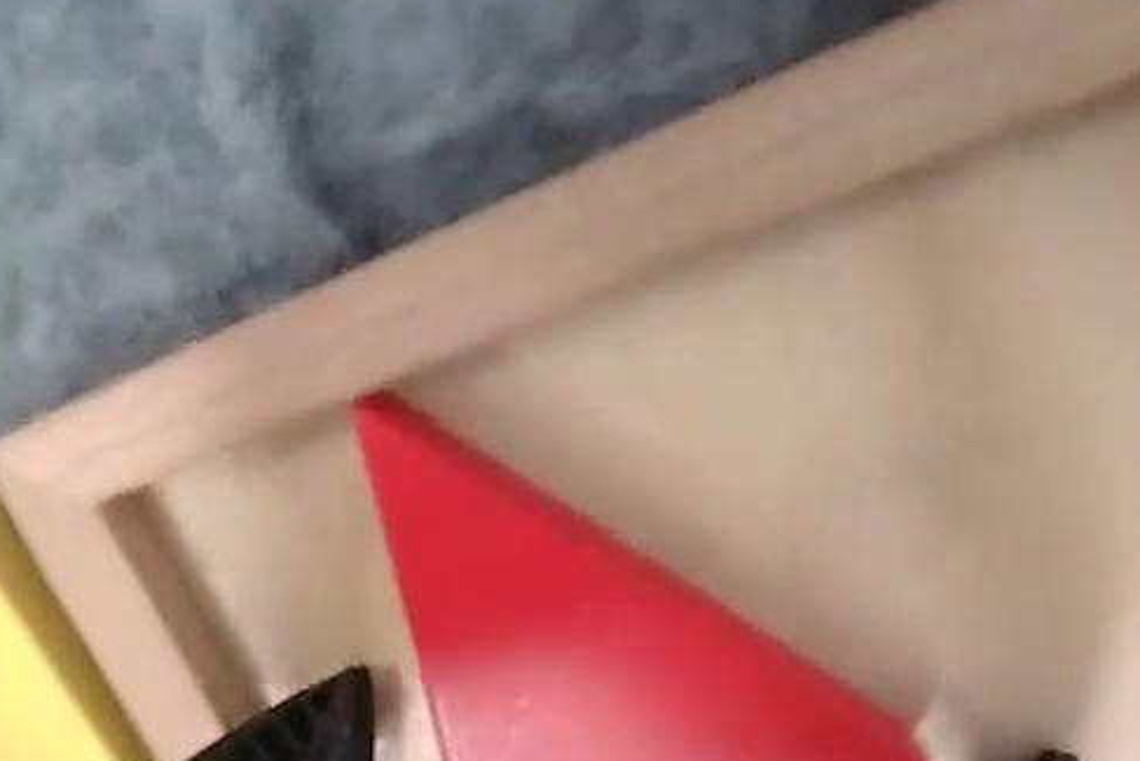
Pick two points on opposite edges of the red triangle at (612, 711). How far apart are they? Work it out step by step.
Actual span: about 3.9 cm
Opposite edges: (445, 756), (803, 660)
Span in pixels = sqrt((803 - 445)^2 + (756 - 660)^2) = 371 px
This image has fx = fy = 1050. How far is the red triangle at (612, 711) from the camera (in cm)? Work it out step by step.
Depth = focal length * actual span / span in pixels = 1050 * 3.9 / 371 = 11.0 cm
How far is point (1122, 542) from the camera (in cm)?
10.5
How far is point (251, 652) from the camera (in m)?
0.12
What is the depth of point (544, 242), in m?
0.09
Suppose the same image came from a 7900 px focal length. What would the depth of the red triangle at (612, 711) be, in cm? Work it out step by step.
Depth = focal length * actual span / span in pixels = 7900 * 3.9 / 371 = 83.0 cm
